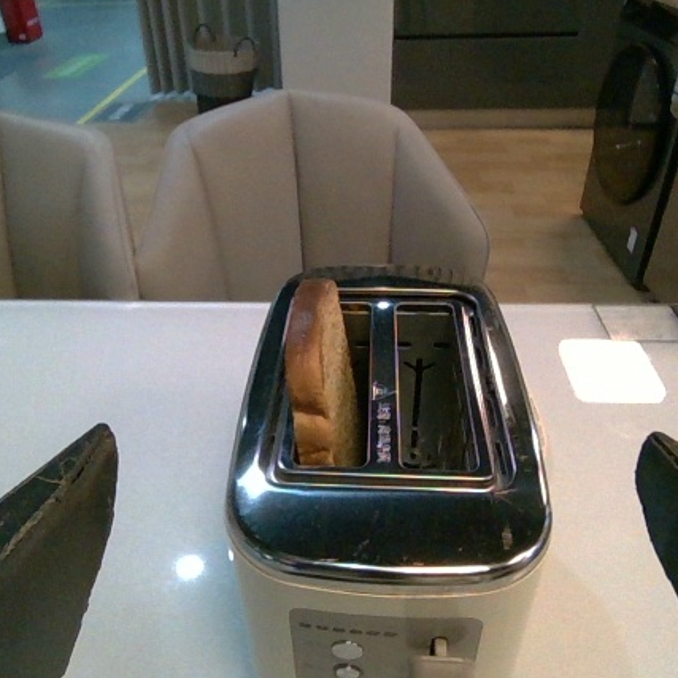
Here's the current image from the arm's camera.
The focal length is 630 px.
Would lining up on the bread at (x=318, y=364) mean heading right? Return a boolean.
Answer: false
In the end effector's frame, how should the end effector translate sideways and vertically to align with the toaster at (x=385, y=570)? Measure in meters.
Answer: right: 0.017 meters, then down: 0.151 meters
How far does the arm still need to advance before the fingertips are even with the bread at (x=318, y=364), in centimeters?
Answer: 18.1 centimeters
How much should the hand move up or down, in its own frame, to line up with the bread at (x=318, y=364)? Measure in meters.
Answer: down: 0.111 meters
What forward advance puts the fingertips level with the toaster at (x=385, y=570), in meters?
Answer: 0.093 meters
